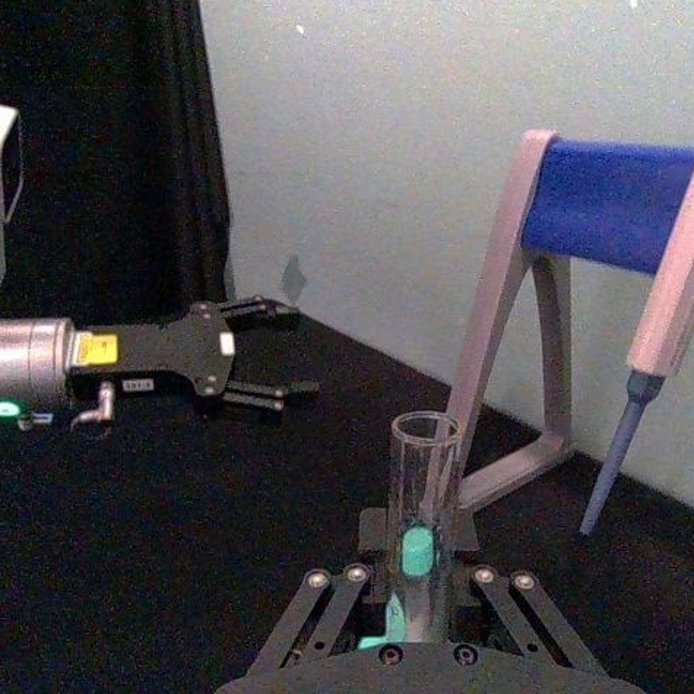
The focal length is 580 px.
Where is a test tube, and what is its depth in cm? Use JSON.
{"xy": [411, 595], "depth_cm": 14.0}
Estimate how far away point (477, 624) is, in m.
0.136
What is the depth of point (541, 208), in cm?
36.4
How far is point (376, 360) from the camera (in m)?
0.705
